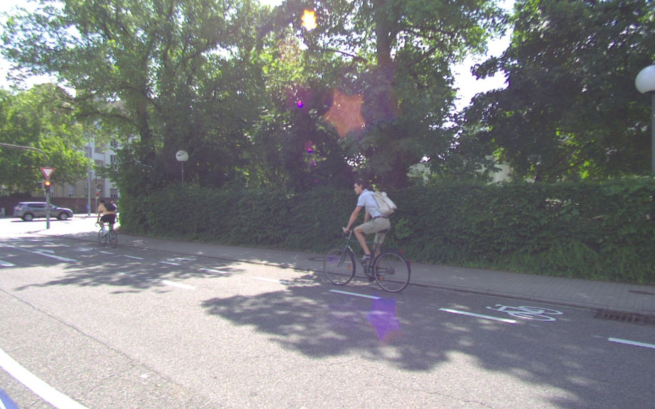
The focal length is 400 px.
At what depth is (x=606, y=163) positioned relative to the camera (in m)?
14.1

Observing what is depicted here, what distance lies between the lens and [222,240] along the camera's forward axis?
15140mm

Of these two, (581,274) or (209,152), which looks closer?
(581,274)

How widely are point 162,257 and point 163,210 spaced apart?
559 cm

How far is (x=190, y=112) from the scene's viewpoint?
17.0 m

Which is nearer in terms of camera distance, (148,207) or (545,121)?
(545,121)

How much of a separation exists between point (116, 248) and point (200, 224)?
123 inches

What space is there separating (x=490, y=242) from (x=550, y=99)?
414 centimetres

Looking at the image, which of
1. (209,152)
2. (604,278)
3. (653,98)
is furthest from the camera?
(209,152)

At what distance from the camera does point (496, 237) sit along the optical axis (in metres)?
9.02

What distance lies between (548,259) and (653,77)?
12.6 feet

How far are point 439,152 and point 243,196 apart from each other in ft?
25.0

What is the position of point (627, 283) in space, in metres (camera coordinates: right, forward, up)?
(5.34, 7.38, -1.36)

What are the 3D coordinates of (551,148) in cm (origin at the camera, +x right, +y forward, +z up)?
(602, 1100, 148)

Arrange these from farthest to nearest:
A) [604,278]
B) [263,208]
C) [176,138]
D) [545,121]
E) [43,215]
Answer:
[43,215] → [176,138] → [263,208] → [545,121] → [604,278]

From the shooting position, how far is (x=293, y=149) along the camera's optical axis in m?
12.6

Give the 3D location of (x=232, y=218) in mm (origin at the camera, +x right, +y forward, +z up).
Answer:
(-3547, 14951, -488)

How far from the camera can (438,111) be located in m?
10.8

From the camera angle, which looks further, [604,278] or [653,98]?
[653,98]

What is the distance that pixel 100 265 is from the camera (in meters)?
10.2

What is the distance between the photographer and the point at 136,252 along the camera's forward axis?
13755 mm

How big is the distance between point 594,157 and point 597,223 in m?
5.38

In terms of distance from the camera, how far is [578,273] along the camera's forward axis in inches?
312
